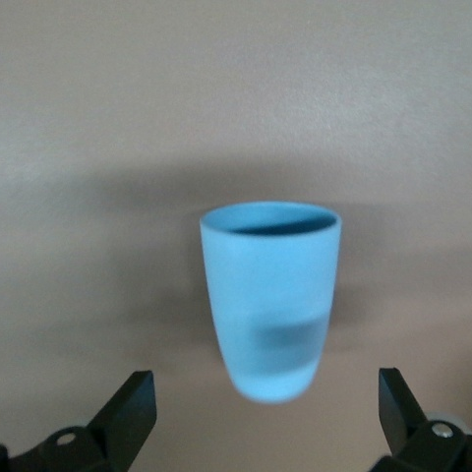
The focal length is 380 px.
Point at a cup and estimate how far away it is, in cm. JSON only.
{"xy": [268, 251], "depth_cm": 18.5}
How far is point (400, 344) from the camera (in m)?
0.269
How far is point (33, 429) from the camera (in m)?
0.279
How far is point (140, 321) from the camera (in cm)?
26.2
